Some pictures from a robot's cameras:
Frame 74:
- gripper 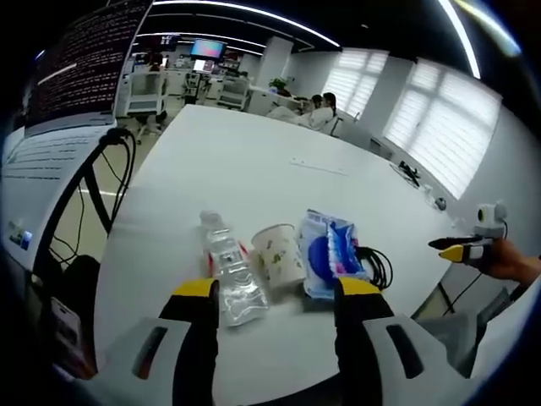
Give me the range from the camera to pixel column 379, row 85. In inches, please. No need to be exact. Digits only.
98
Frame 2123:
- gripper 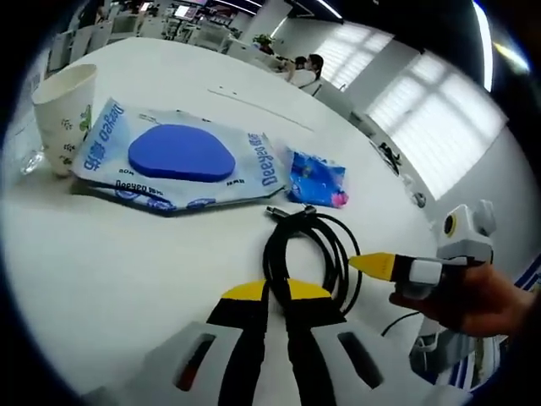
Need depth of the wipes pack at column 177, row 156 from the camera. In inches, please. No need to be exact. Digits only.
6
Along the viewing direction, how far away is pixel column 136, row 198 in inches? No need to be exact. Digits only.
4
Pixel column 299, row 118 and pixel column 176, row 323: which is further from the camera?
pixel column 299, row 118
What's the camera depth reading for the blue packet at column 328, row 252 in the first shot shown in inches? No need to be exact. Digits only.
12
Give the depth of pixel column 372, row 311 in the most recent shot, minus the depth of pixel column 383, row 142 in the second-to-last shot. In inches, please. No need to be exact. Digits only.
-94
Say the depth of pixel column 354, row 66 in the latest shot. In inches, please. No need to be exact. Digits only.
97
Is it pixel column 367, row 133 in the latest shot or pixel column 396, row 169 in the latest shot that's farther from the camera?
pixel column 367, row 133 in the latest shot
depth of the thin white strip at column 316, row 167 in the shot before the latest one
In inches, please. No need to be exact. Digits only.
26
